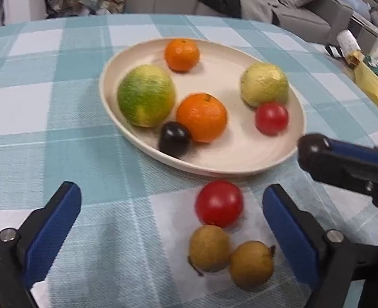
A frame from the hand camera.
**Which sits in front relative to the camera, the red tomato @ 219,203 or point 155,58?**
The red tomato @ 219,203.

**What's nearer the camera in this picture, point 45,133 or point 358,95?**
Pretty sure it's point 45,133.

**Is point 287,103 farther from the camera than point 116,294? Write 1 for yes and 0 for no.**
1

**What's the depth of point 174,65 in this frame?**
The depth is 302 mm.

**Compute the norm of the vector from point 45,133 to the red tomato @ 219,203.**
Somewhere around 178 mm.

